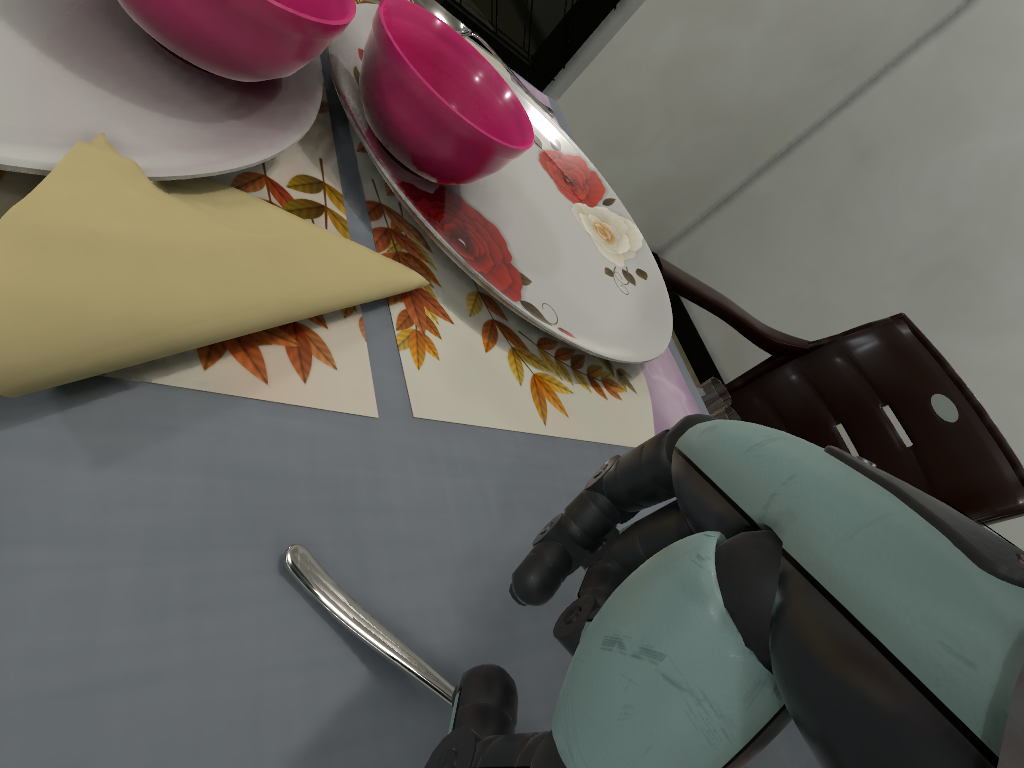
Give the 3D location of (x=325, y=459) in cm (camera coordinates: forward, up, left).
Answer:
(19.7, -2.6, 6.4)

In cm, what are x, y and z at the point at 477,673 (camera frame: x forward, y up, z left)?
(11.8, -5.9, 0.7)

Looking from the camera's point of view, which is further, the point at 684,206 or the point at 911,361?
the point at 684,206

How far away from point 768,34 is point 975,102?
794mm

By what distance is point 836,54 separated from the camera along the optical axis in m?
2.184

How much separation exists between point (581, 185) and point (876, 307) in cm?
213.2

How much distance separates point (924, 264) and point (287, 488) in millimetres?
2526

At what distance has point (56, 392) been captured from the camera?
0.499 ft

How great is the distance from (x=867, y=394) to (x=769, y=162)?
187.6cm

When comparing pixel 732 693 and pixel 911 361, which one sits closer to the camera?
pixel 732 693

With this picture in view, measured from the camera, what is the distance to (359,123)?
303 mm

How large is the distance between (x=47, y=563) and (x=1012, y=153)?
2.715m

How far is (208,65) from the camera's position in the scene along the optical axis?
23.6cm

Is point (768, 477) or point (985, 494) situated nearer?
point (768, 477)

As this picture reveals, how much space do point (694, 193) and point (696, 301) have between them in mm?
1818

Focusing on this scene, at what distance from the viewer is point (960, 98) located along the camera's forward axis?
82.92 inches

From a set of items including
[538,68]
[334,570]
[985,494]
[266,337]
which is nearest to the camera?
[334,570]

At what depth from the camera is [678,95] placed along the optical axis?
7.067 feet

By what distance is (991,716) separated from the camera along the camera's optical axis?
45mm

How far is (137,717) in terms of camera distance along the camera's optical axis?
0.128m

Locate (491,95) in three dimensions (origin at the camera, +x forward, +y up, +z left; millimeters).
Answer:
(353, 177, 13)

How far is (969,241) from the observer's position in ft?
6.607

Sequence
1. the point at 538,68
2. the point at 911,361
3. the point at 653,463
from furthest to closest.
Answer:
the point at 538,68
the point at 911,361
the point at 653,463
